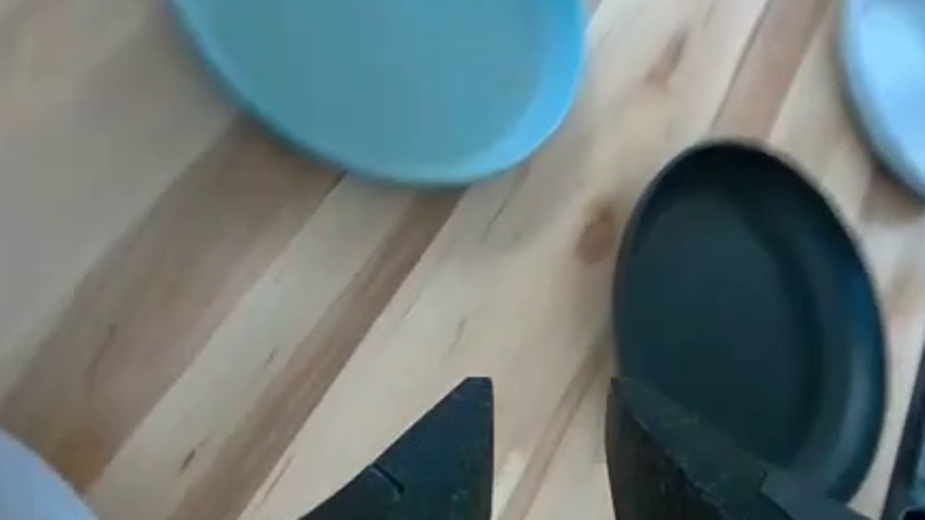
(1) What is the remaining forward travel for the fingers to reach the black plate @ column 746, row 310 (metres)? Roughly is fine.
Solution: 0.25 m
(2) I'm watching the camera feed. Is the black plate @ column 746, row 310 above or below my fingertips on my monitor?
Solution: above
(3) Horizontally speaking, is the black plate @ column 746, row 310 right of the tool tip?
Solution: yes
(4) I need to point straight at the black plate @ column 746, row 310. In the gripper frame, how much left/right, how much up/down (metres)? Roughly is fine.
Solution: 0.12 m right, then 0.08 m down
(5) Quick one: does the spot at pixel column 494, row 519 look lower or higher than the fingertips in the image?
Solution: lower
